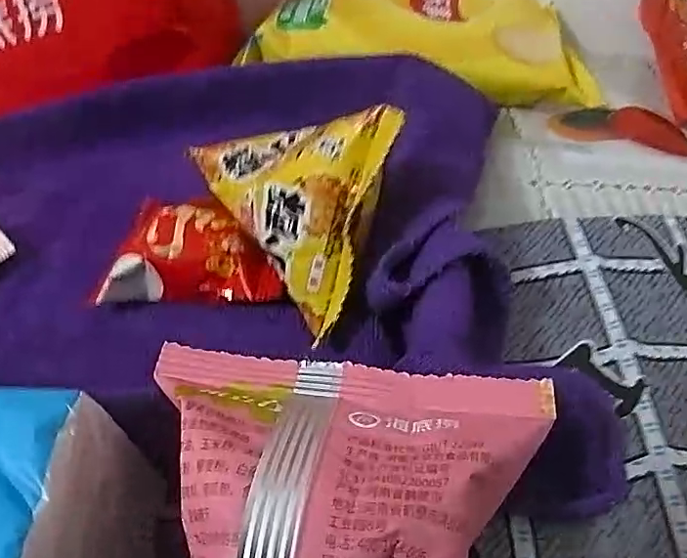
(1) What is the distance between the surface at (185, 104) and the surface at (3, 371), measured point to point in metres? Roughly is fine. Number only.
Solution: 0.16
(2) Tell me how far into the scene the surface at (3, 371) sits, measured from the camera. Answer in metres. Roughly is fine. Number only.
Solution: 0.19
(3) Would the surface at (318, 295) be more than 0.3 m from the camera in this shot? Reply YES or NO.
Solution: NO
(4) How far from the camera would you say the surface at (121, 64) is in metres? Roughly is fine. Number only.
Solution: 0.29
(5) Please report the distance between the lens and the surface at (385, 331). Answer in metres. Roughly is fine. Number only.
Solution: 0.17
